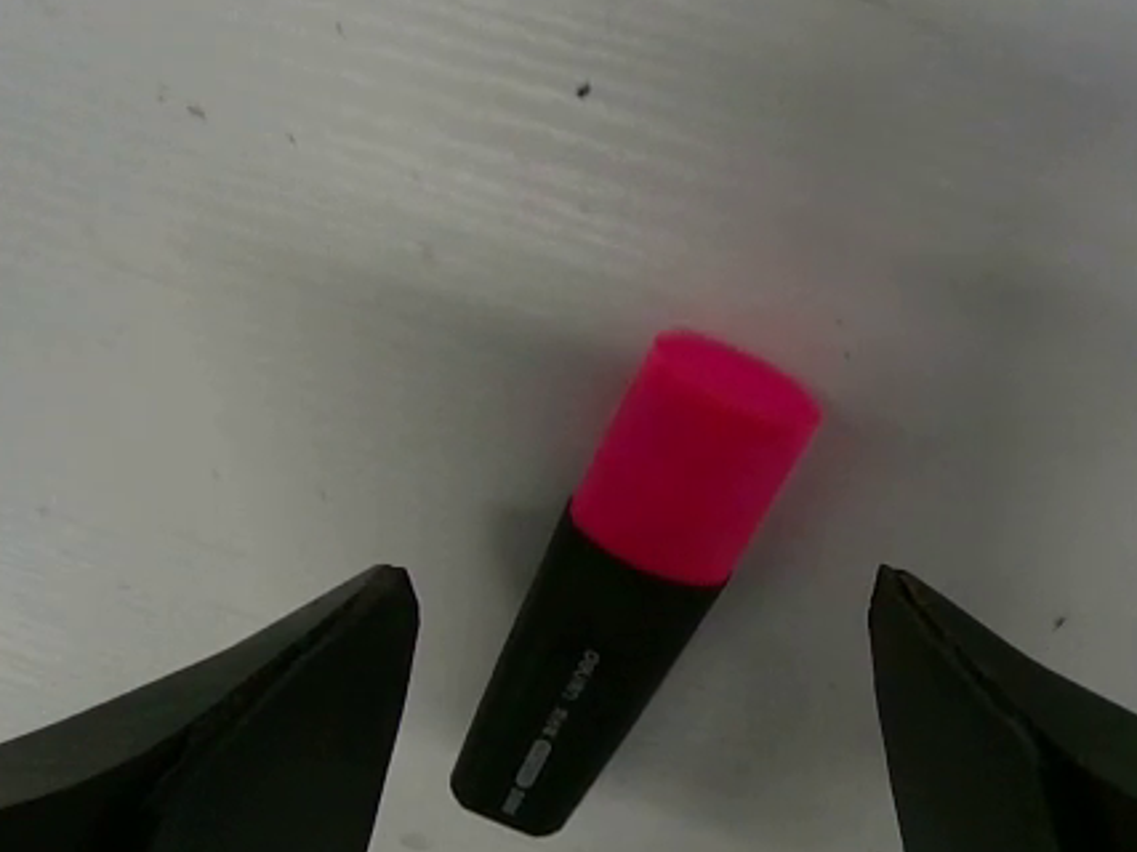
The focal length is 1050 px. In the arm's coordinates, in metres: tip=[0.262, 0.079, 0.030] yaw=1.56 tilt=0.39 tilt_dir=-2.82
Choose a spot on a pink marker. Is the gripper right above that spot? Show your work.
Pink marker: at (712, 429)
Where the gripper would land: (649, 562)
Error right in the picture: about 0.009 m
Error up in the picture: about 0.023 m
Picture right, in the arm's axes = (cos(yaw), sin(yaw)) = (cos(1.56), sin(1.56)) = (0.011, 1.000)
Picture up, in the arm's axes = (-sin(yaw), cos(yaw)) = (-1.000, 0.011)
Move = error right * picture right + error up * picture up = 0.009 * (0.011, 1.000) + 0.023 * (-1.000, 0.011) = (-0.023, 0.009) m
Goal = tip + move = (0.262, 0.079) + (-0.023, 0.009) = (0.239, 0.088) m
Length of the move = sqrt((-0.023)^2 + 0.009^2) = 0.025 m
Lined up (within 0.02 m)? 0.025 >= 0.02, so no
